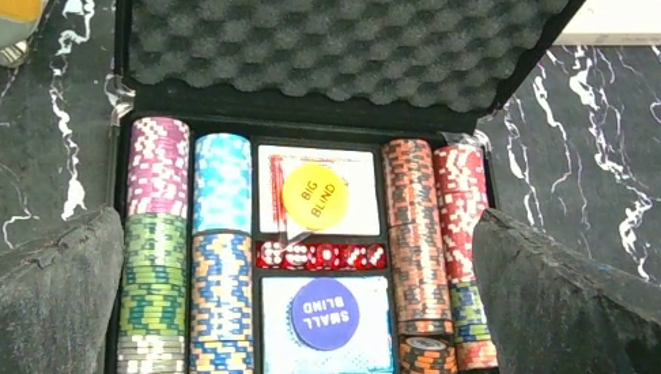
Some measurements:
Q1. Out of point column 601, row 90 and point column 305, row 59, which is closer in?
A1. point column 305, row 59

Q2. I'd like to know the distance between point column 491, row 203 and point column 82, row 42.
A2. 34.4 centimeters

Q3. How far off is point column 82, row 42 from whoever took this picture?
A3. 43.7 centimeters

Q4. How much farther into the scene does point column 352, row 90 lie than point column 525, row 295?
A4. 32.5 centimeters

Q5. How far is point column 65, row 367 from me, looking through this camera?
A5. 11.3 centimeters

Q6. depth from camera for point column 491, row 203
A6. 47.7 centimeters

Q7. In the actual world, point column 525, row 295 is how far from point column 601, row 90?
A7. 55.2 centimeters

